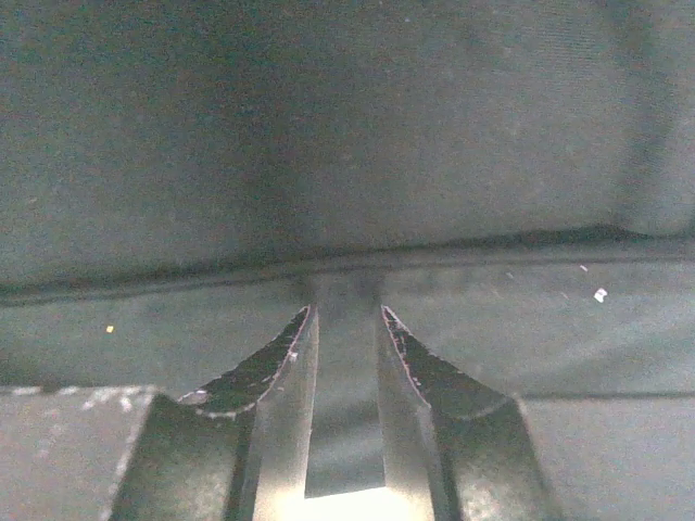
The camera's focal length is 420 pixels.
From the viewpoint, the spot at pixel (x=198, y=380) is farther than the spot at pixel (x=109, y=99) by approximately 59mm.
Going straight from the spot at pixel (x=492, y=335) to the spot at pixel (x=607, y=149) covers 77mm.
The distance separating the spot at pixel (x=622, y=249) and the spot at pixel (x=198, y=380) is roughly 165mm.
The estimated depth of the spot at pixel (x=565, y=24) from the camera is 107mm.
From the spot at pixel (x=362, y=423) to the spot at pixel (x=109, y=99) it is 157mm.
